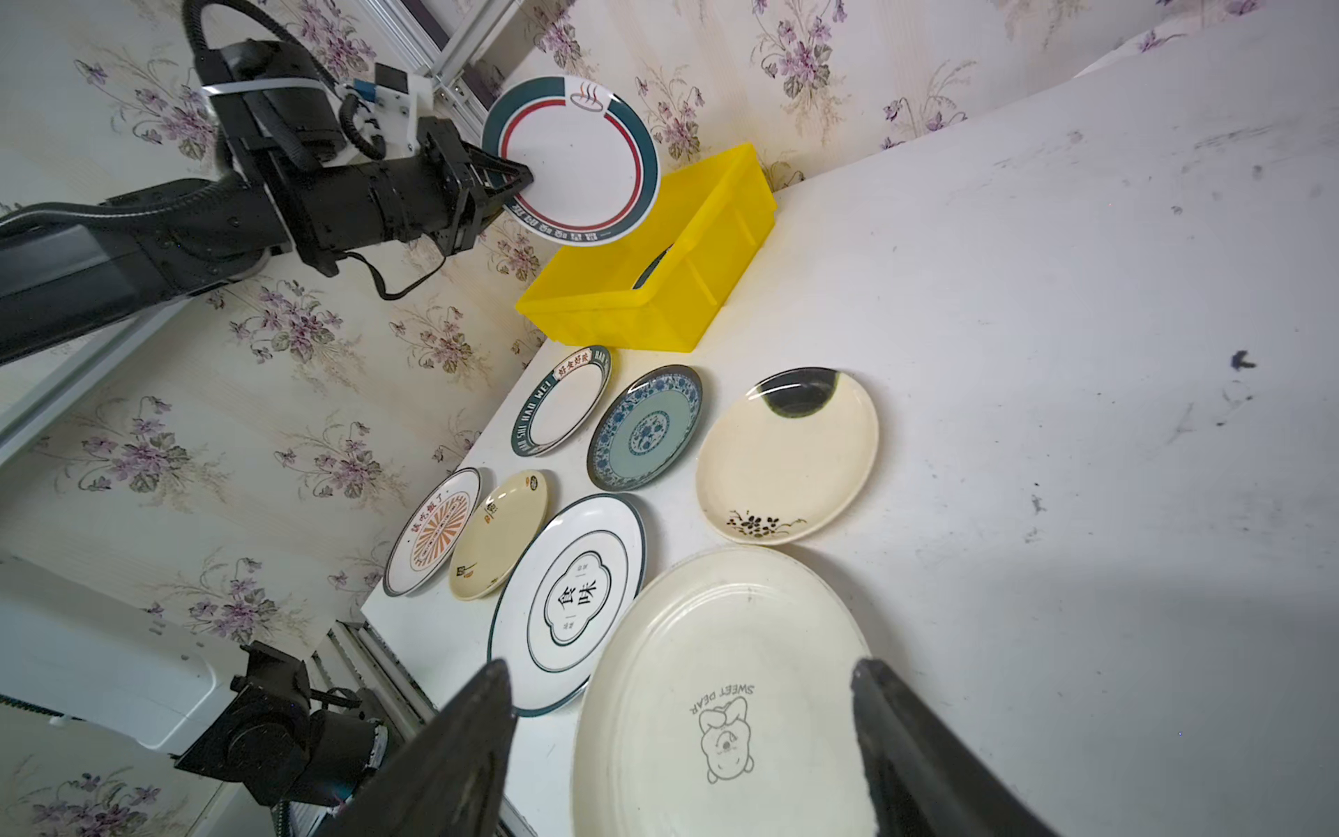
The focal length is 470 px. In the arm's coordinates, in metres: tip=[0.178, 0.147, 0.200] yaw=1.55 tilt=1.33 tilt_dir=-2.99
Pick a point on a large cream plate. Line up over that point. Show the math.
Large cream plate: pixel (792, 443)
Where the gripper would land: (928, 821)
Error right in the picture ≈ -0.020 m
Error up in the picture ≈ 0.225 m
Picture right, in the arm's axes = (cos(yaw), sin(yaw)) = (cos(1.55), sin(1.55)) = (0.021, 1.000)
Picture up, in the arm's axes = (-sin(yaw), cos(yaw)) = (-1.000, 0.021)
Move = error right * picture right + error up * picture up = -0.020 * (0.021, 1.000) + 0.225 * (-1.000, 0.021) = (-0.225, -0.015) m
Target = tip + move = (0.178, 0.147) + (-0.225, -0.015) = (-0.047, 0.132) m
Length of the move = sqrt((-0.225)^2 + (-0.015)^2) = 0.225 m
Lined up to begin with (within 0.02 m)? 0.225 >= 0.02, so no
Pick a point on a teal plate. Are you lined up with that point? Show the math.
Teal plate: pixel (644, 431)
Where the gripper would land: (928, 821)
Error right in the picture ≈ -0.172 m
Error up in the picture ≈ 0.321 m
Picture right, in the arm's axes = (cos(yaw), sin(yaw)) = (cos(1.55), sin(1.55)) = (0.021, 1.000)
Picture up, in the arm's axes = (-sin(yaw), cos(yaw)) = (-1.000, 0.021)
Move = error right * picture right + error up * picture up = -0.172 * (0.021, 1.000) + 0.321 * (-1.000, 0.021) = (-0.325, -0.165) m
Target = tip + move = (0.178, 0.147) + (-0.325, -0.165) = (-0.147, -0.018) m
Length of the move = sqrt((-0.325)^2 + (-0.165)^2) = 0.364 m
Lined up (within 0.02 m)? 0.364 >= 0.02, so no
